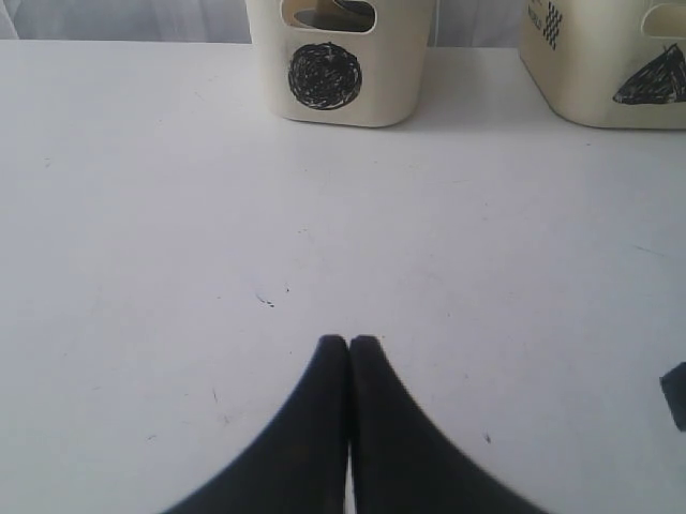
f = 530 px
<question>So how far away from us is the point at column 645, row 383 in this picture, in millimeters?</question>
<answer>287 mm</answer>
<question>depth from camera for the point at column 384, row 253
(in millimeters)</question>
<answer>367 mm</answer>
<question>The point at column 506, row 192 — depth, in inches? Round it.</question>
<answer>17 in</answer>
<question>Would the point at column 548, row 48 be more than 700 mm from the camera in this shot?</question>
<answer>no</answer>
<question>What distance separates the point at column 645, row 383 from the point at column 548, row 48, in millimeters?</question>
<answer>360 mm</answer>
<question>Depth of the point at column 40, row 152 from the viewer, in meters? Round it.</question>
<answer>0.46 m</answer>
